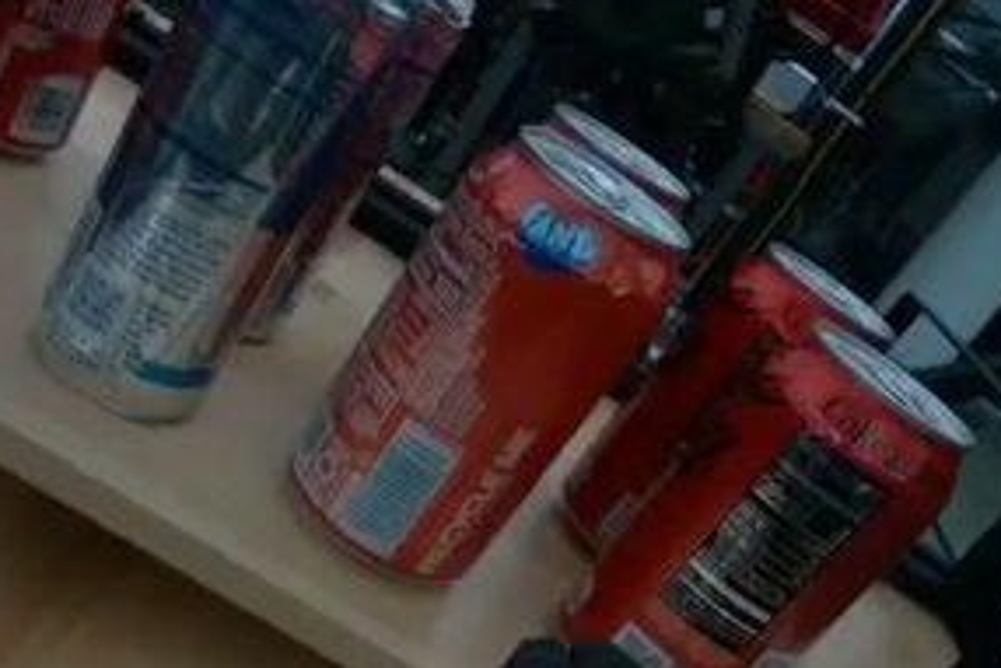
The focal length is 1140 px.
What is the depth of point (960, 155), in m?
4.182
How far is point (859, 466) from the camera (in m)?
0.291
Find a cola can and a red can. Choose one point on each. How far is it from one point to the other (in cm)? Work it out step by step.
Cola can: at (799, 501), depth ~ 29.9 cm
Red can: at (526, 299), depth ~ 28.0 cm
Difference in the image plane ~ 8.9 cm
Depth difference = 29.9 - 28.0 = 1.9 cm
Straight-line distance = sqrt(difference in the image plane**2 + depth difference**2) = sqrt(8.9**2 + 1.9**2) = 9.1 cm
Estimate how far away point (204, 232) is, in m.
0.293
